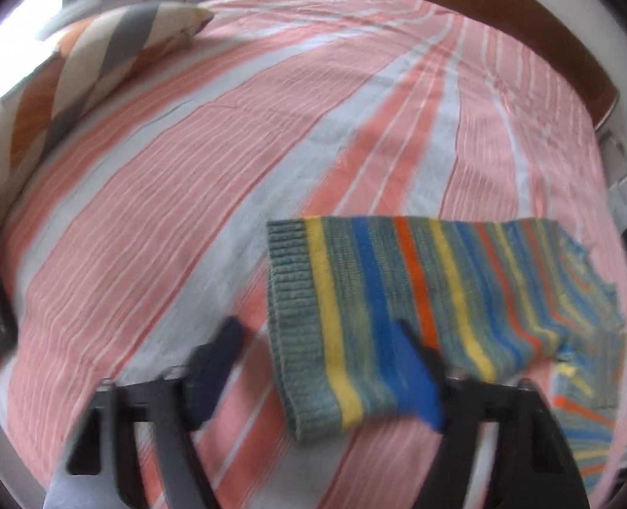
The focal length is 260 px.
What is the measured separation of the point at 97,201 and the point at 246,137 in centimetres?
9.7

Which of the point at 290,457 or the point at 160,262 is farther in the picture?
the point at 160,262

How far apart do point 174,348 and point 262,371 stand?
37mm

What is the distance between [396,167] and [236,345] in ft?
0.458

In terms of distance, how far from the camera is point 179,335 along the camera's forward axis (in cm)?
9.0

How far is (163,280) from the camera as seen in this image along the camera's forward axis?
0.321ft

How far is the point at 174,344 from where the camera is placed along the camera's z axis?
8.8 centimetres

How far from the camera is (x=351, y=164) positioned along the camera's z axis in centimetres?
14.8

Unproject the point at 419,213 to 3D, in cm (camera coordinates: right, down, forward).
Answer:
(6.3, -2.4, 14.3)

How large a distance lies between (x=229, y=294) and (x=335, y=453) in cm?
8.1

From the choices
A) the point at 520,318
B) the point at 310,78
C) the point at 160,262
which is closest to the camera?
the point at 160,262

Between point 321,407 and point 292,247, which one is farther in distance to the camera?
point 292,247

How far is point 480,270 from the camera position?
0.445ft

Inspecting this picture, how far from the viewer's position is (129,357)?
0.263 feet

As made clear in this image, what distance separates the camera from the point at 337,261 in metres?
0.116

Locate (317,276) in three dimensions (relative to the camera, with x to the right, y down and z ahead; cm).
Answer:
(0.2, 1.0, 11.1)

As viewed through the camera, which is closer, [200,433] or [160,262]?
[200,433]

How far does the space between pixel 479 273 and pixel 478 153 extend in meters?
0.136

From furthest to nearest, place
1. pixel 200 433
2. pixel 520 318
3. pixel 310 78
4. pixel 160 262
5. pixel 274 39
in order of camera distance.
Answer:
1. pixel 274 39
2. pixel 310 78
3. pixel 520 318
4. pixel 160 262
5. pixel 200 433

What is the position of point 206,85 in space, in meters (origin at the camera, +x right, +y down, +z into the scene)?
(-0.086, -0.135, 0.162)

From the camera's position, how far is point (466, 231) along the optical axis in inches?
5.76

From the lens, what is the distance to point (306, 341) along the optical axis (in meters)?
0.099
